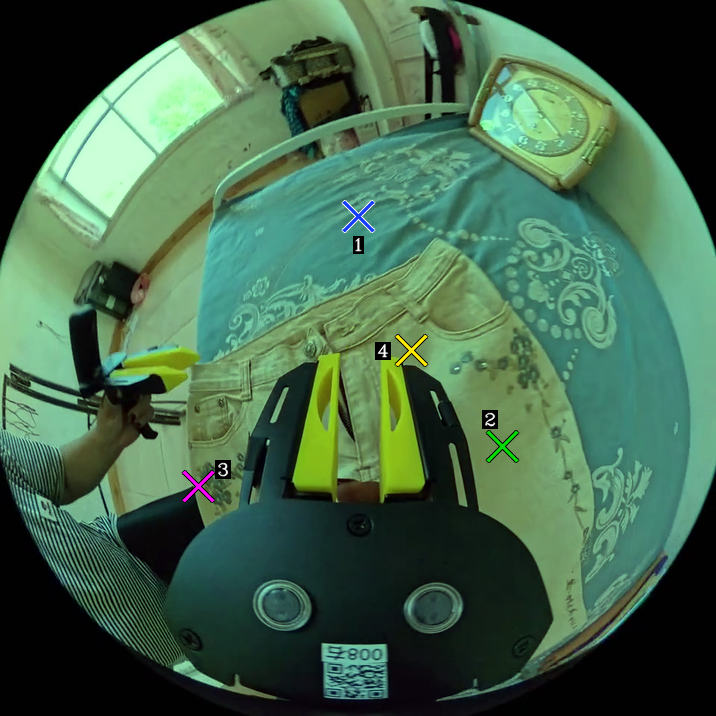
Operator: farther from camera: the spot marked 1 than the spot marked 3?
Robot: Yes.
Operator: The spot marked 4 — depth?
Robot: 236 mm.
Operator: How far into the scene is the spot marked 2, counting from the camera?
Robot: 191 mm.
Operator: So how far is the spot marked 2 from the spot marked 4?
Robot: 152 mm.
